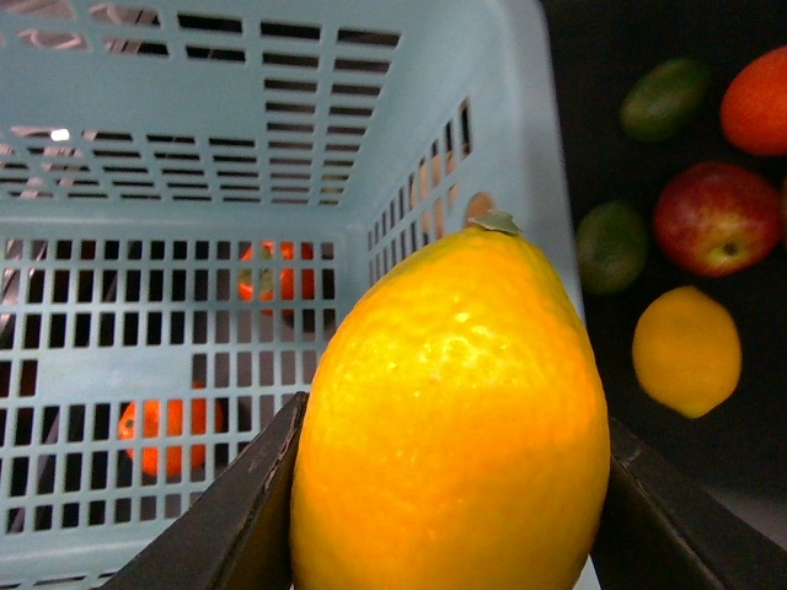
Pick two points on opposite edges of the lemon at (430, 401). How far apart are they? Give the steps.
Actual span ≈ 4.6 cm
Opposite edges: (309, 401), (605, 401)
Apparent span = 605 - 309 = 296 px
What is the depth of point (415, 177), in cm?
25.0
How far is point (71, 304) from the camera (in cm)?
29.9
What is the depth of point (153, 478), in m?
0.307
